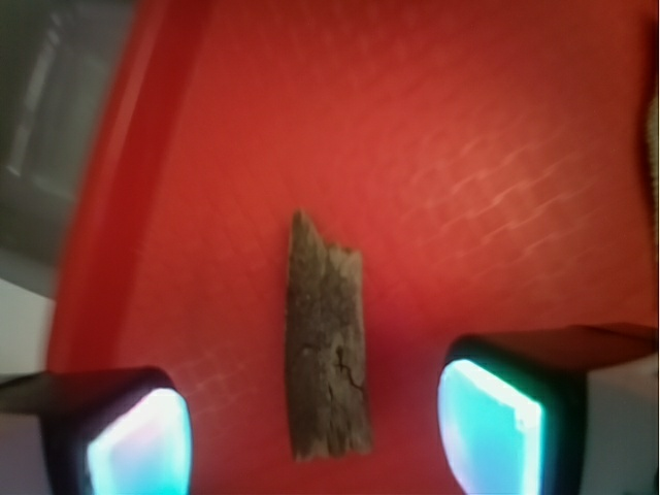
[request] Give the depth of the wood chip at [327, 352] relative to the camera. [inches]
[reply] 3.7 inches
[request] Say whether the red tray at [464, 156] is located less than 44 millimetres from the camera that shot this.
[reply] no
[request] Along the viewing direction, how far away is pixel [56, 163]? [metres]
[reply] 0.138 metres
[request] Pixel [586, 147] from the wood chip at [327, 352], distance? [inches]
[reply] 3.8 inches
